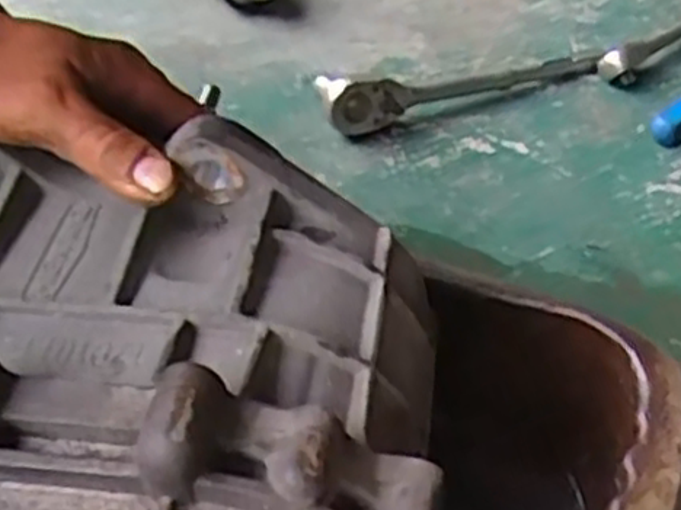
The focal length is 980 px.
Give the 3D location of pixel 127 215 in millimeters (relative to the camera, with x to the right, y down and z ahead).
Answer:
(-79, -14, 369)

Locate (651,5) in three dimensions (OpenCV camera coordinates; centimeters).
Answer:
(27.4, -21.9, 86.4)

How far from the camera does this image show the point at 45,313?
336 millimetres

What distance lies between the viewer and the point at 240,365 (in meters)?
0.322

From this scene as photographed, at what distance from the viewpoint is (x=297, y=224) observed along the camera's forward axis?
0.370m

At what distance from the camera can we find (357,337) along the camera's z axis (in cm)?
34.2

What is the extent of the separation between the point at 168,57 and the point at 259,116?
11.2cm

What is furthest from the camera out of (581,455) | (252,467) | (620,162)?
(620,162)

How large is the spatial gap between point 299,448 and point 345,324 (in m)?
0.071

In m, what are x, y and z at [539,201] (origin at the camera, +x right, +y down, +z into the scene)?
(0.134, -0.035, 0.655)

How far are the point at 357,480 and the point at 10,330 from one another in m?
0.129

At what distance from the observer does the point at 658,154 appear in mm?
692

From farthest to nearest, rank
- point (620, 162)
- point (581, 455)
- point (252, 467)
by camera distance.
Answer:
point (620, 162), point (581, 455), point (252, 467)

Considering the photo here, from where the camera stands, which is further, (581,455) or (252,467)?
(581,455)

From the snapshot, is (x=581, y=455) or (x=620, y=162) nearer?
(x=581, y=455)

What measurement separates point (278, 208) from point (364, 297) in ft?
0.153

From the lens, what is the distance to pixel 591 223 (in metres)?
0.635

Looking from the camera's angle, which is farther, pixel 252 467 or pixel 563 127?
pixel 563 127

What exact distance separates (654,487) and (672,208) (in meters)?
0.336

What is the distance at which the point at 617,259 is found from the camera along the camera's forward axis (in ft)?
1.997

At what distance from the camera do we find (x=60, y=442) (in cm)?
29.7

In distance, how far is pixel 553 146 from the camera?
0.708 metres

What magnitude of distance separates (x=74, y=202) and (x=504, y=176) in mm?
369
